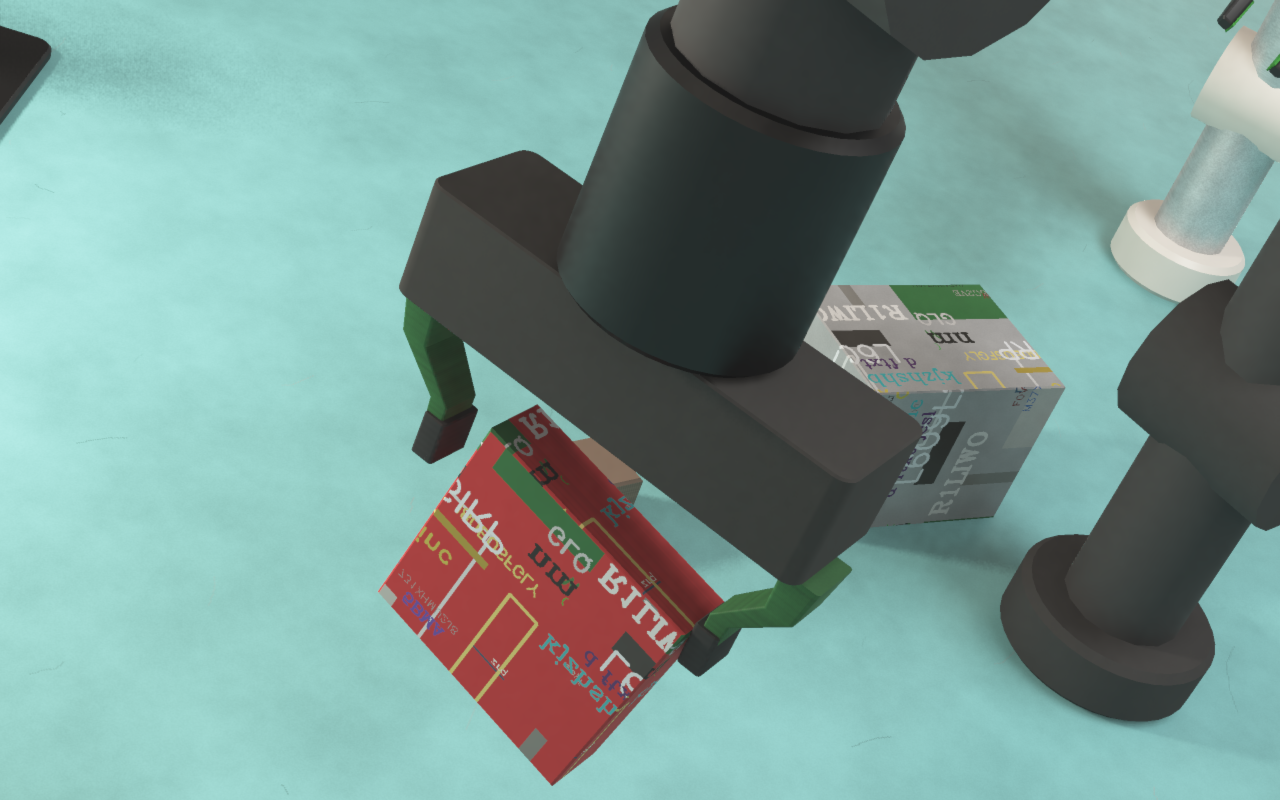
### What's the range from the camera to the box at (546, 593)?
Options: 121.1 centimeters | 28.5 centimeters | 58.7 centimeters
58.7 centimeters

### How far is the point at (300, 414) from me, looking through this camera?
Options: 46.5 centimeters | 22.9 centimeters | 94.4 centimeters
94.4 centimeters

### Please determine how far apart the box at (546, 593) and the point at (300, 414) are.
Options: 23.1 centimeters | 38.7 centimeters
38.7 centimeters

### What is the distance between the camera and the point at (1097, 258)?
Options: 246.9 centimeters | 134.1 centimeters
134.1 centimeters

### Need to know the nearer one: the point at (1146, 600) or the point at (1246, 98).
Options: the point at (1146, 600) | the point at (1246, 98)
the point at (1146, 600)

